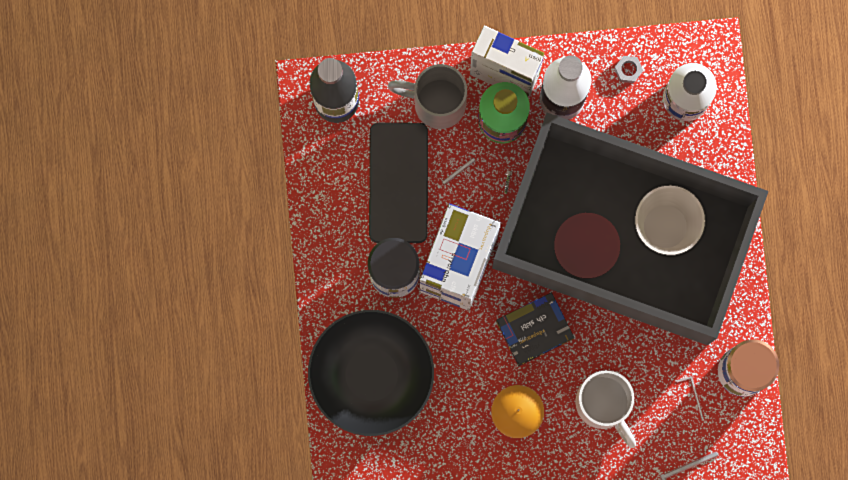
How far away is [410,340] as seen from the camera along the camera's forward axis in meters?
3.53

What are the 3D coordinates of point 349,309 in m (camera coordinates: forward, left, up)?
(3.562, 0.098, -0.091)

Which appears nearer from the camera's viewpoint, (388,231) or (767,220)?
(388,231)

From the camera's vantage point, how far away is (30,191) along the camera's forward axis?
14.740ft

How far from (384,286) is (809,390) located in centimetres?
122.9

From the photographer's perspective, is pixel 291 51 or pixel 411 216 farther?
pixel 291 51

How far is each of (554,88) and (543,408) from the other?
0.42 meters

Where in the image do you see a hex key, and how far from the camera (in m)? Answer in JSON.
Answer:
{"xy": [688, 466], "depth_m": 3.532}

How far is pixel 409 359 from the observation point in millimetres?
3543

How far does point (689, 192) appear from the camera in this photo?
349.8 cm

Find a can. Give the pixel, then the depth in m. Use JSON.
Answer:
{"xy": [748, 367], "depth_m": 3.430}

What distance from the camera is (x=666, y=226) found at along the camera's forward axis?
11.700 feet

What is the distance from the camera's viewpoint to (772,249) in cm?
447.8

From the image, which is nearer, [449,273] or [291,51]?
[449,273]

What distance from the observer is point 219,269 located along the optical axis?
4477mm

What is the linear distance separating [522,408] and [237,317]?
3.540 ft

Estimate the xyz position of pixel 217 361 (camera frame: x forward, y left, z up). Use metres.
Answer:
(4.460, 0.339, -0.200)

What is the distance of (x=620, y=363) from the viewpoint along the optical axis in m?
3.55

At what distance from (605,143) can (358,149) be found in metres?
0.34
